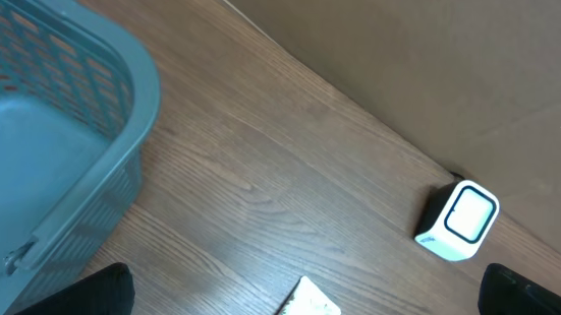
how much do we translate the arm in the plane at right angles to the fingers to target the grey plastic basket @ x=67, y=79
left by 25.0 cm and up by 0.1 cm
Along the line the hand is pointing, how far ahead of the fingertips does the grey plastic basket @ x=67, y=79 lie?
28.3 cm
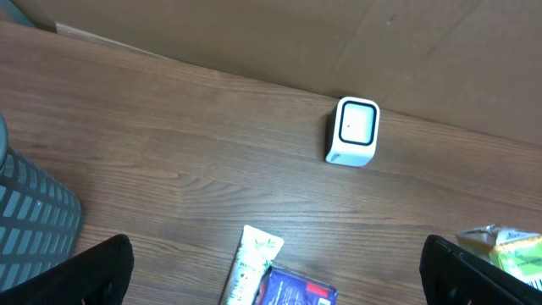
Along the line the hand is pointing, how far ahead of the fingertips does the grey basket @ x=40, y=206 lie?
19.9 cm
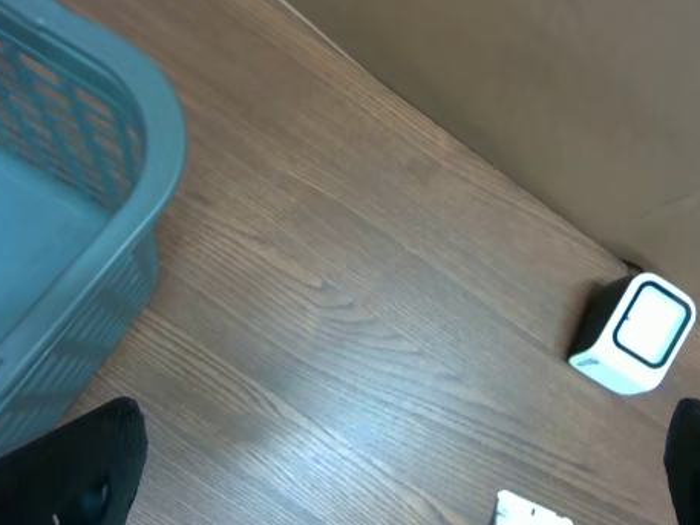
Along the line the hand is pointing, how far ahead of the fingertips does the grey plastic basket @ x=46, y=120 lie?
28.3 cm
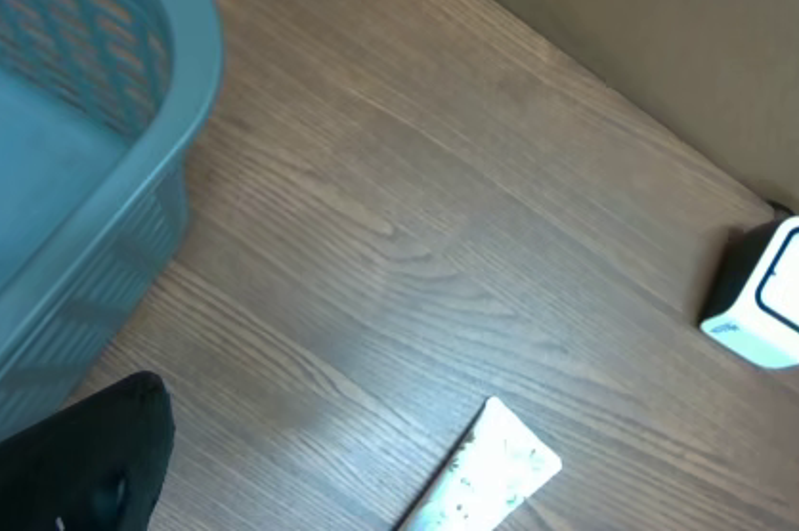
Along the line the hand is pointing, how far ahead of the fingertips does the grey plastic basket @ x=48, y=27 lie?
28.6 cm
